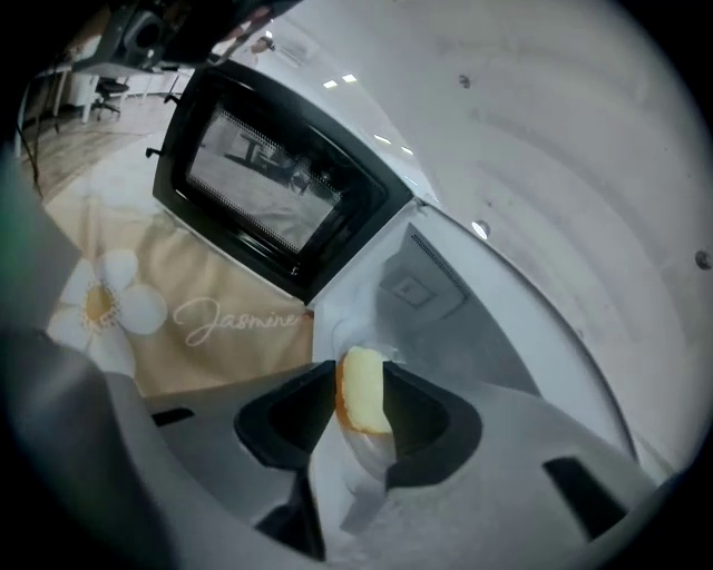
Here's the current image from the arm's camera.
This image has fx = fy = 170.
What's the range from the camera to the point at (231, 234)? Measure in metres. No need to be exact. 0.23 m.
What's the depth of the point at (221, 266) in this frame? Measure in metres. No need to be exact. 0.22 m.
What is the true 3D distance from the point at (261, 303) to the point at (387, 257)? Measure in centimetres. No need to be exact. 20 cm.
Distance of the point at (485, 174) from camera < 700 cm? Yes.
